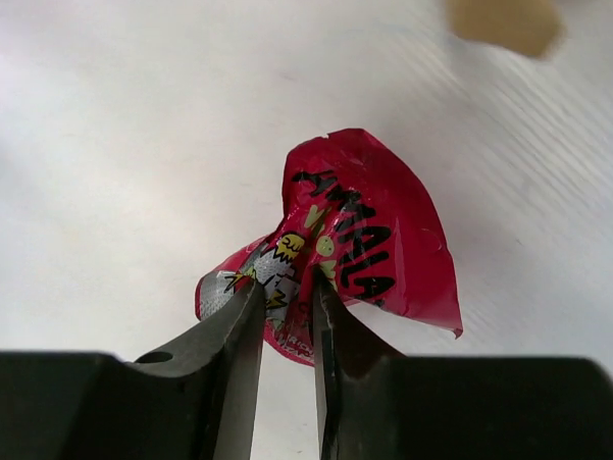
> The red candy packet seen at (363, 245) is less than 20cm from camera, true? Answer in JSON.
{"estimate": true}
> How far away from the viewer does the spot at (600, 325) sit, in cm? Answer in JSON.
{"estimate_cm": 15.4}
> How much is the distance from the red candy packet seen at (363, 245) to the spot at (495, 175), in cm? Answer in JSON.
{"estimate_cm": 6.8}
